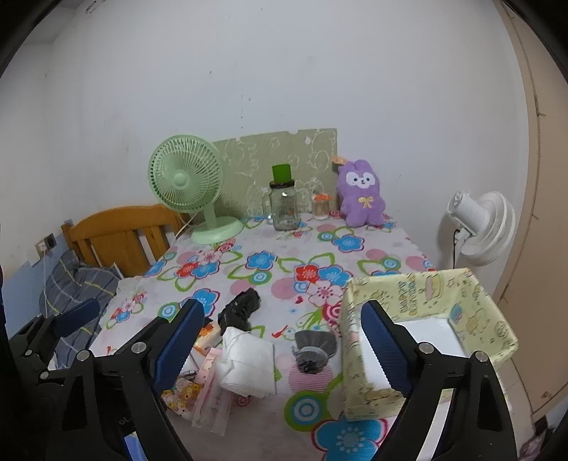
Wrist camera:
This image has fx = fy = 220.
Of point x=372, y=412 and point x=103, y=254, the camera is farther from point x=103, y=254.
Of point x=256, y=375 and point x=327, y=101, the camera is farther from point x=327, y=101.
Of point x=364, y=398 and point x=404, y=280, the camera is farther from point x=404, y=280.
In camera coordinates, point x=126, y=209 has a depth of 0.753 meters.
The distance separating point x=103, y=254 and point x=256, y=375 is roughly 1.141 meters.
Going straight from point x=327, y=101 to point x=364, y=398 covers 0.730 meters.
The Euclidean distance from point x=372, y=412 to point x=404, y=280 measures 0.169 meters.
